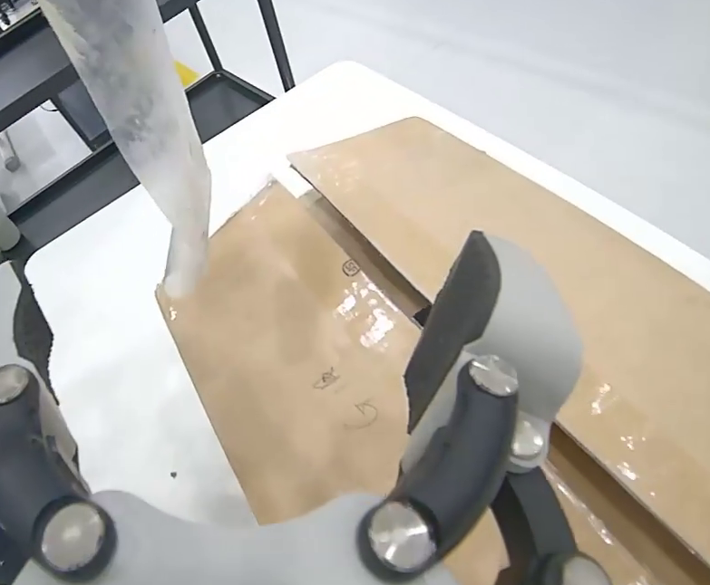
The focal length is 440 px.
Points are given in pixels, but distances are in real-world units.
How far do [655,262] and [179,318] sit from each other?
0.270m

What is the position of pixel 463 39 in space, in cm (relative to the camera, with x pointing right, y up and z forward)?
(41.5, 91.9, 160.7)

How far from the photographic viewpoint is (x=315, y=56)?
1.699 metres

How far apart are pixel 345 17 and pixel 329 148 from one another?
1882 millimetres

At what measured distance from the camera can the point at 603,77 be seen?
141.2 centimetres

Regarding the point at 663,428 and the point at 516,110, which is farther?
the point at 516,110

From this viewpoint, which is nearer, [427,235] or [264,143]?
[427,235]

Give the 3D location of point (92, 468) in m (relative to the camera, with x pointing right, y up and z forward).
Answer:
(-0.247, -0.173, 0.397)

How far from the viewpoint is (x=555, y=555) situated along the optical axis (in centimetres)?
8.4

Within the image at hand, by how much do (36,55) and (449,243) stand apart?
0.774 m

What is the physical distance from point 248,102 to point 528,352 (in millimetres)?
1032

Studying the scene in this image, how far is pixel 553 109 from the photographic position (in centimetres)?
137.6

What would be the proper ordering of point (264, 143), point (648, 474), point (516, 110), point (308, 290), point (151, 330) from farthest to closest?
point (516, 110) → point (264, 143) → point (151, 330) → point (308, 290) → point (648, 474)

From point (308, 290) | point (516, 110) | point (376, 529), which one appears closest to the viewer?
point (376, 529)

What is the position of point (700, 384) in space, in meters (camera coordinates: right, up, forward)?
(0.146, -0.039, 0.220)

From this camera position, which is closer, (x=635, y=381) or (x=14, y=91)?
(x=635, y=381)

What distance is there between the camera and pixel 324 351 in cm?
24.0

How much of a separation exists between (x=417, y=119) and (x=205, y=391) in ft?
0.794

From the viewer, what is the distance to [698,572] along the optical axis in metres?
0.184

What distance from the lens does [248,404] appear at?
23.8 centimetres

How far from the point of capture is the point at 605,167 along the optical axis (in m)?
1.249

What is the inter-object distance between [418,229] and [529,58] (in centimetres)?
155.3

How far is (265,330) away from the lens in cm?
25.2
